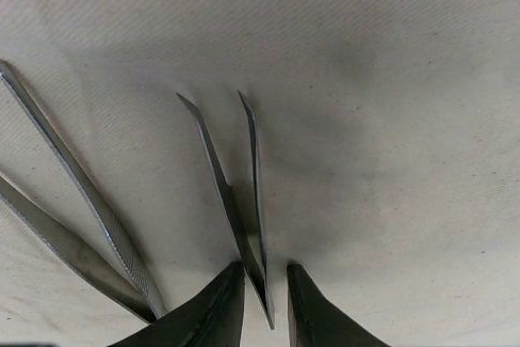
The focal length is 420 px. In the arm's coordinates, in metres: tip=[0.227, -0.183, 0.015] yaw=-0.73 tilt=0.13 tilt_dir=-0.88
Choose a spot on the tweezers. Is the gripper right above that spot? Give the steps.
Tweezers: pixel (257, 271)
Where the gripper would land: (266, 270)
Gap right in the image ≈ -0.003 m
Gap up in the image ≈ 0.006 m
Image right, in the arm's axes = (cos(yaw), sin(yaw)) = (cos(-0.73), sin(-0.73)) = (0.745, -0.667)
Image up, in the arm's axes = (-sin(yaw), cos(yaw)) = (0.667, 0.745)
Move = gap right × image right + gap up × image up = -0.003 × (0.745, -0.667) + 0.006 × (0.667, 0.745) = (0.002, 0.006) m
New position = tip + move = (0.227, -0.183) + (0.002, 0.006) = (0.229, -0.177) m
Length of the move = √(0.002² + 0.006²) = 0.006 m
Lined up (within 0.02 m)? 0.006 < 0.02, so yes
